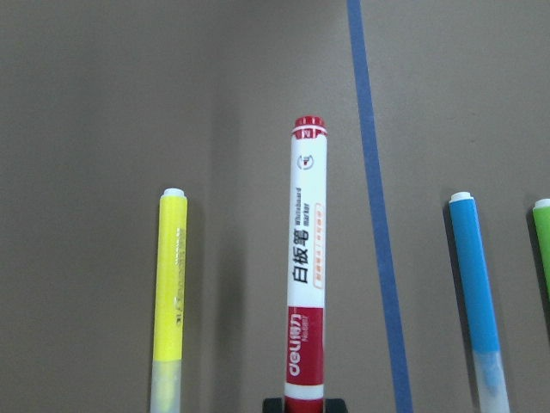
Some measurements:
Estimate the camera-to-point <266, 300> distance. 237 mm
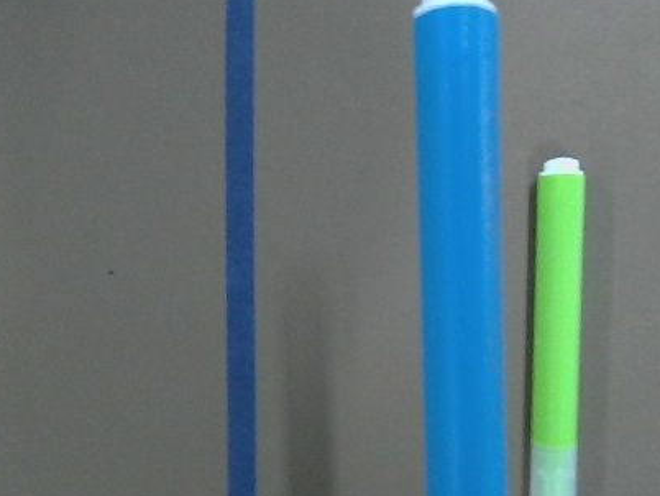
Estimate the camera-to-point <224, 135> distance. 271 mm
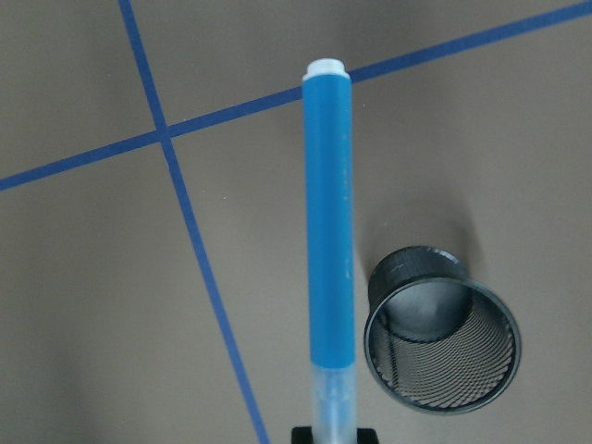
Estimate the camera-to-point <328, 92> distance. 121 mm
